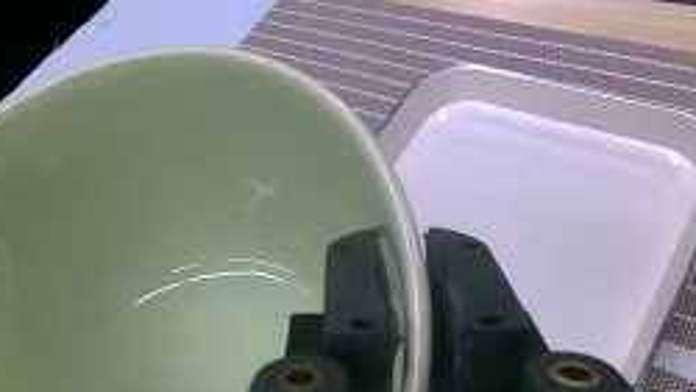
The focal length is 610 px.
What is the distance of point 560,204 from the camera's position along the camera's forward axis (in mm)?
271

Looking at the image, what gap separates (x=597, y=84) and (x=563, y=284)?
11.6 cm

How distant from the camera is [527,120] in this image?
304mm

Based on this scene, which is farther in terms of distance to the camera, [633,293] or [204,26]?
[204,26]

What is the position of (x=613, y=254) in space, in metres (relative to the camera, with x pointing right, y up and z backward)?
(0.110, -0.024, -0.249)

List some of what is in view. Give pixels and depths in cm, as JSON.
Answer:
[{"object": "white tray", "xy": [552, 204], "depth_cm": 27.2}]

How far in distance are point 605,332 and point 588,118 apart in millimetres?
107

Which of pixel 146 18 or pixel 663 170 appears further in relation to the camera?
pixel 146 18

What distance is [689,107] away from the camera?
28.4 cm

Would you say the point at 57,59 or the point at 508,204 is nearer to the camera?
the point at 508,204

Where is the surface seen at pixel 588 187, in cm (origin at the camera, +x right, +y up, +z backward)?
(10.8, 0.3, -27.1)

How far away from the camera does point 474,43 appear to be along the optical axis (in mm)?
352

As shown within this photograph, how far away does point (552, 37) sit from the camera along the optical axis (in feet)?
1.106

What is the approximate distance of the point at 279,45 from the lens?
40.6cm

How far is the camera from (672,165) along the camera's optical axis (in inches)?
10.44

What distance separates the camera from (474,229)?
0.909ft

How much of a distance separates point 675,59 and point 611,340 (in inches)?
6.15

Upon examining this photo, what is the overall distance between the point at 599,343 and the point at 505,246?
0.058 metres
